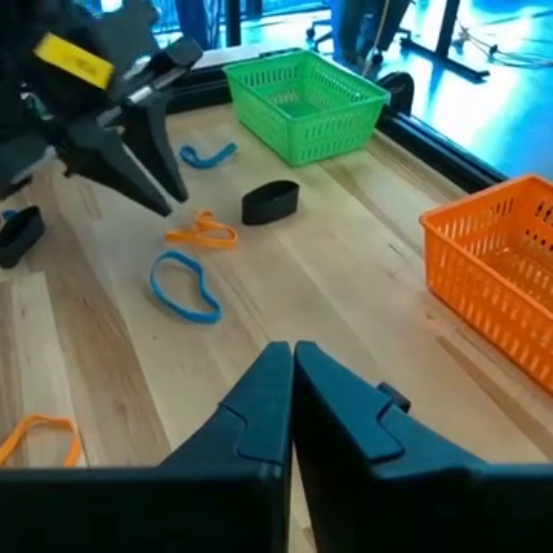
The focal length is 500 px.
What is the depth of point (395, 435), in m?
0.065
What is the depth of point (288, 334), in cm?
32.7
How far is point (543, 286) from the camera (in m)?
0.352
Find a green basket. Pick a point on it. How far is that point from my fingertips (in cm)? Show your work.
Where the fingertips would meet: pixel (297, 362), depth ≈ 10.9 cm
Green basket: pixel (326, 123), depth ≈ 45.7 cm
Forward = object depth - fingertip depth = 45.7 - 10.9 = 34.8 cm
Right of the fingertips ≈ 6.0 cm
Down from the fingertips ≈ -15.9 cm
Distance = √(forward² + right² + down²) = √(34.8² + 6.0² + (-15.9)²) = 38.7 cm
